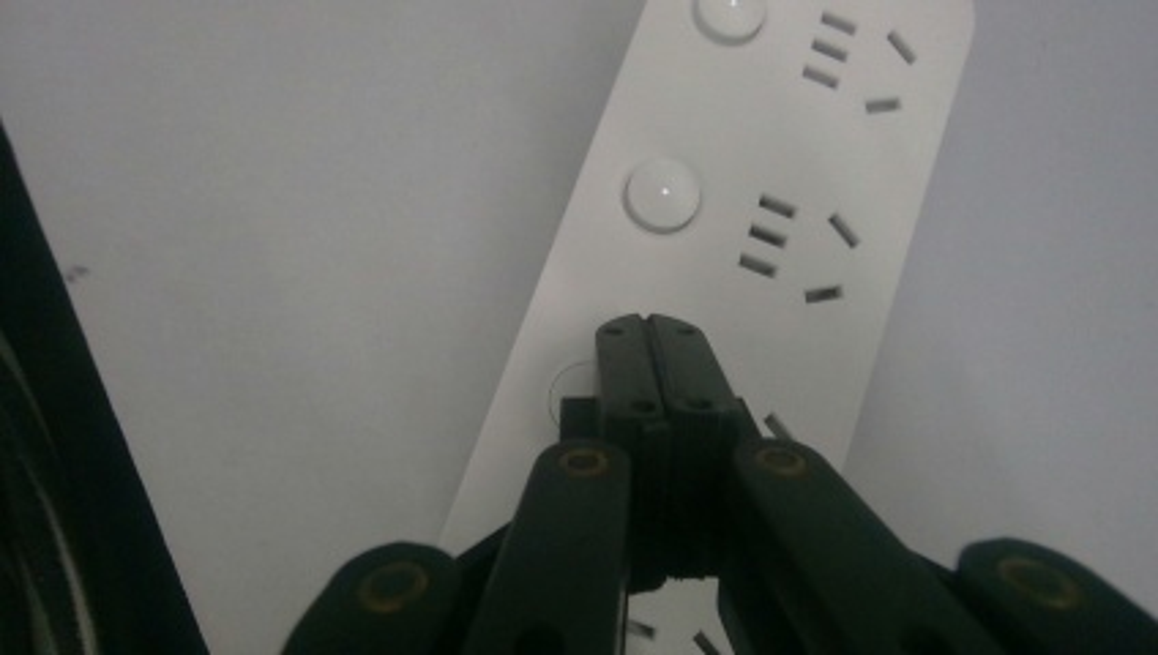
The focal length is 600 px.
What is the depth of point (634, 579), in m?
0.076
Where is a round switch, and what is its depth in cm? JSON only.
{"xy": [662, 195], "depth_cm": 11.4}
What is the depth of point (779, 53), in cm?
12.0
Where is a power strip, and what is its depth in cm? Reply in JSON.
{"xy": [741, 214], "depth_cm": 11.6}
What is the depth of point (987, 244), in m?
0.156
